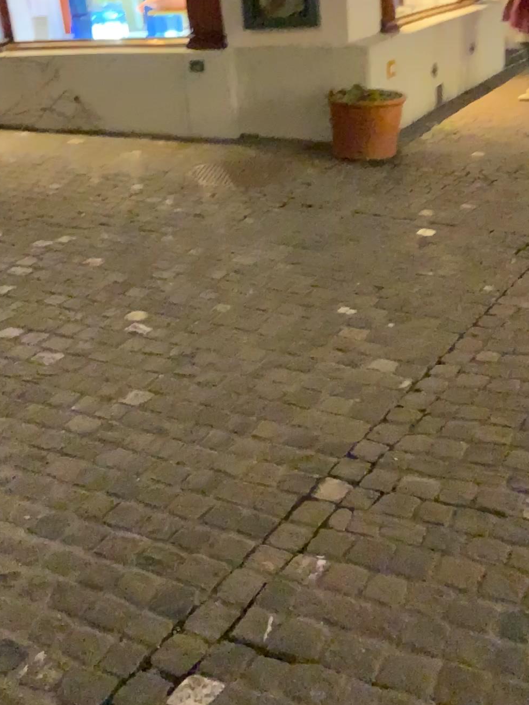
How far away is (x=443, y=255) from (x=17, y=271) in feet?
6.27

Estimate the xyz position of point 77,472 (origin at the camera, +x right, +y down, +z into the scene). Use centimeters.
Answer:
(-51, 33, 240)

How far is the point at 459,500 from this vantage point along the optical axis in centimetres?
219

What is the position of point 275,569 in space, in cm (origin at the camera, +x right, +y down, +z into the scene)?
(3, 50, 202)

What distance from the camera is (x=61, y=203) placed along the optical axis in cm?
470

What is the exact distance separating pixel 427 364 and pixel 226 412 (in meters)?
0.72

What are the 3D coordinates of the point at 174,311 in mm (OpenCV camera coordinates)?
(-353, -160, 3368)

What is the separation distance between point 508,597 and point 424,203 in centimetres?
298

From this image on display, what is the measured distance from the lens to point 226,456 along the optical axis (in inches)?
96.6

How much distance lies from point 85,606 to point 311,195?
3141 millimetres

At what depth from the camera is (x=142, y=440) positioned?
254 centimetres

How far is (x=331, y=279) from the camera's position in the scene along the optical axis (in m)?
3.62

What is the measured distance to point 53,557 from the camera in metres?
2.09

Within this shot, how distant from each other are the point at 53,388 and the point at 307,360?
0.85 meters

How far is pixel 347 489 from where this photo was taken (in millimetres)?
2286

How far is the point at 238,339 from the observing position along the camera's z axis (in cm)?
313

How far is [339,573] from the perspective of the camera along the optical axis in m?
1.98

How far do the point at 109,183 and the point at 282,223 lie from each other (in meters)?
1.25
